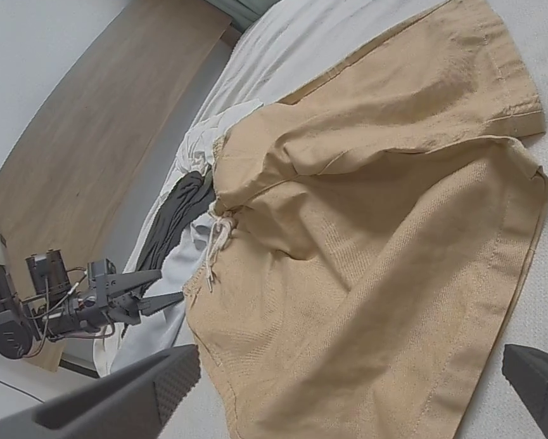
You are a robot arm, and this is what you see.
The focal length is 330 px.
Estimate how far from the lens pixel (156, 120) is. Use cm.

115.1

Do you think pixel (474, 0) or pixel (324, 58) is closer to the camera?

pixel (474, 0)

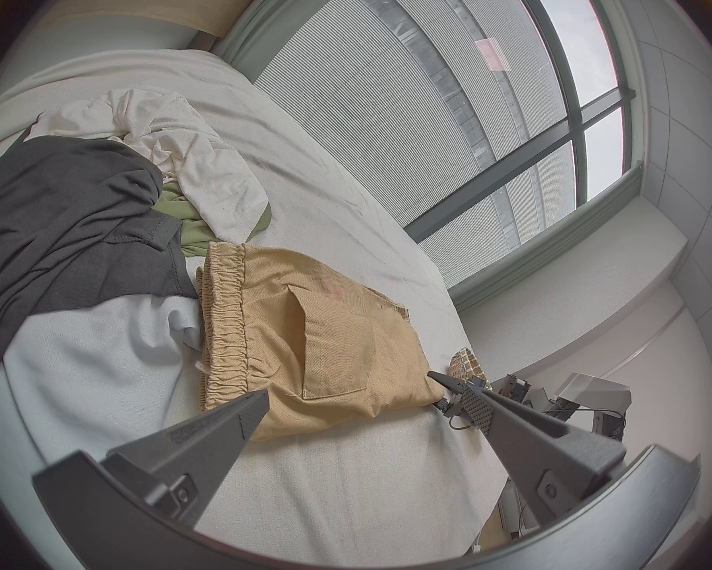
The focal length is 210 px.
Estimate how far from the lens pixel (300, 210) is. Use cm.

40.1

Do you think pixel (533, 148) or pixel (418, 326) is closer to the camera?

pixel (418, 326)

